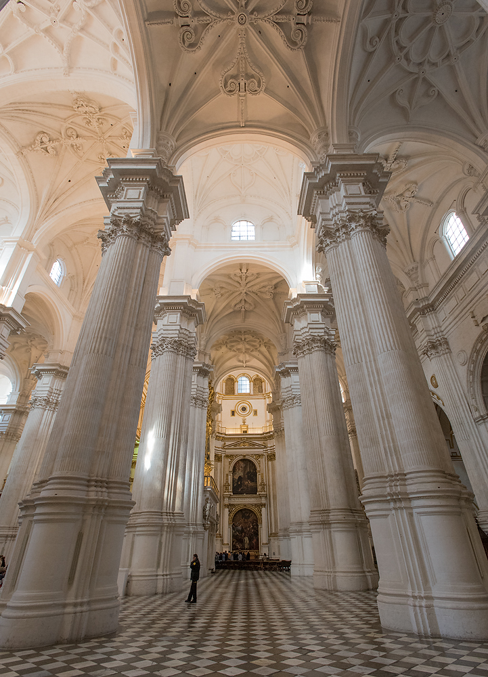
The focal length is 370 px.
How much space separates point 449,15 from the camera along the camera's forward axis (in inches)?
404

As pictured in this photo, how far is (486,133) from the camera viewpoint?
11.5 m

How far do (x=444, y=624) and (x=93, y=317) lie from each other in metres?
7.31

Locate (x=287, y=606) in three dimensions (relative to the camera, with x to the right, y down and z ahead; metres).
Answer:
(0.88, 5.46, 7.55)

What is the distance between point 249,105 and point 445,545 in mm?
12240

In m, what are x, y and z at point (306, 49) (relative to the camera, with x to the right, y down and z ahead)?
(1.79, -8.31, 10.66)

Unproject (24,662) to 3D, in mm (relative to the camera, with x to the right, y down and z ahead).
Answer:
(-2327, 3426, 3926)

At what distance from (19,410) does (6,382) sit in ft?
10.6

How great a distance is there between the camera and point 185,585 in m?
12.1

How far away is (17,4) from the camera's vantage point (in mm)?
11562

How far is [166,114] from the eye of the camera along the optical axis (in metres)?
10.7

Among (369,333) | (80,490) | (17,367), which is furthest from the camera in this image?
(17,367)

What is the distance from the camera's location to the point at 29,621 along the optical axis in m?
4.66

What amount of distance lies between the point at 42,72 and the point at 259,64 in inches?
294

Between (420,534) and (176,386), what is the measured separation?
379 inches

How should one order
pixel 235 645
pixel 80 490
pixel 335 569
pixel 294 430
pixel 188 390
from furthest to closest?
pixel 294 430 → pixel 188 390 → pixel 335 569 → pixel 80 490 → pixel 235 645

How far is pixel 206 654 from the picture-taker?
420 centimetres

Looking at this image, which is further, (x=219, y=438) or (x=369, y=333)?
(x=219, y=438)

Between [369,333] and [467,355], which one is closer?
[369,333]

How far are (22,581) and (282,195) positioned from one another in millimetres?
17189

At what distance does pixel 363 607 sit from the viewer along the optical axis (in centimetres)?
710

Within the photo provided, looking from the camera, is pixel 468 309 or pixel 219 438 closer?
pixel 468 309

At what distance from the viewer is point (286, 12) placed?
10328 mm
